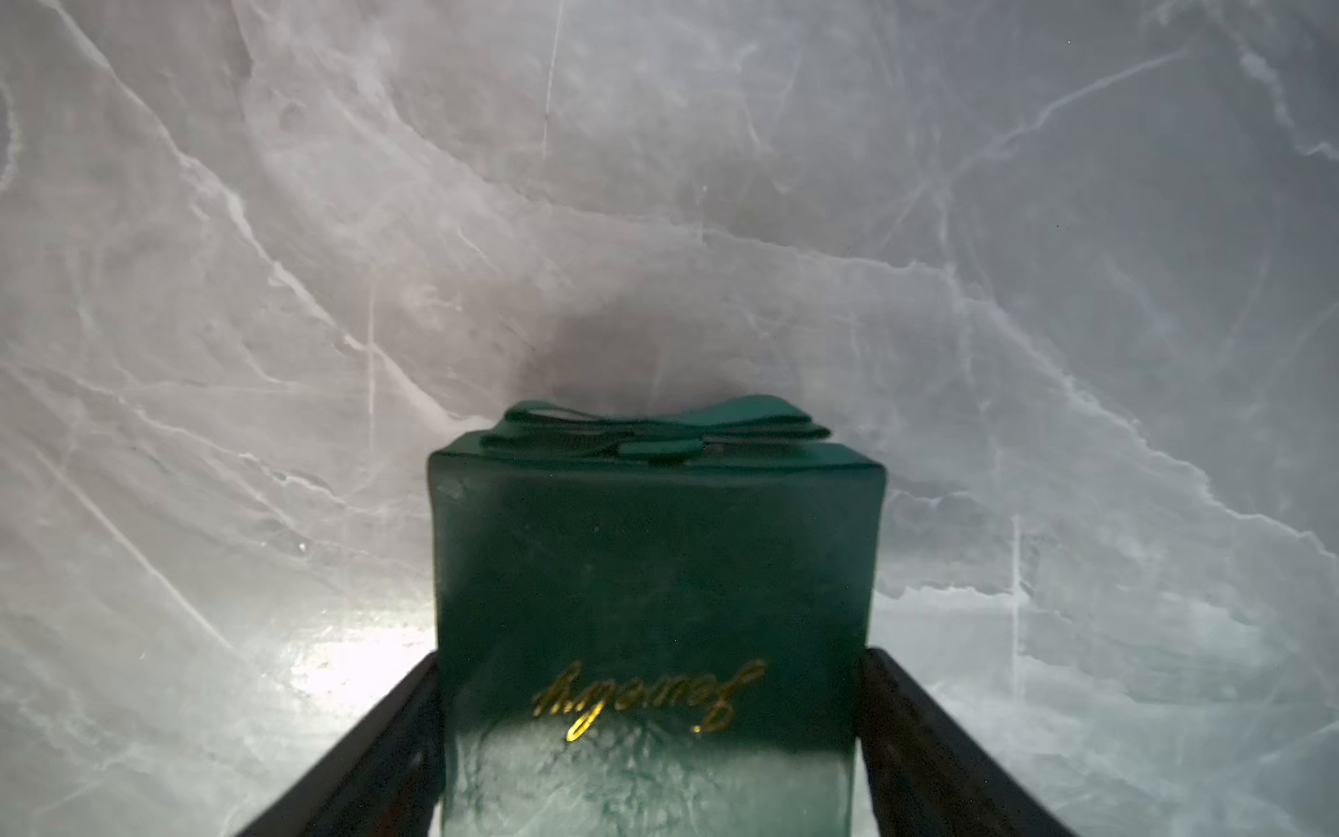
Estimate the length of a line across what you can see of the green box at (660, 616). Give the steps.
Real size ≈ 8.0 cm
Edges: (436, 616), (869, 616)
Size in the image = 869 − 436 = 433 px
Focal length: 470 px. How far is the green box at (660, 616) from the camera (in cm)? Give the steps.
Distance from the camera = focal length × real size / size in the image = 470 × 8.0 / 433 = 8.7 cm
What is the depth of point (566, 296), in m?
0.115
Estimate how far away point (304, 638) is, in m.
0.120
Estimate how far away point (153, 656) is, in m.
0.118
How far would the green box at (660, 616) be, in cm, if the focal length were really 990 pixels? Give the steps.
Distance from the camera = focal length × real size / size in the image = 990 × 8.0 / 433 = 18.3 cm
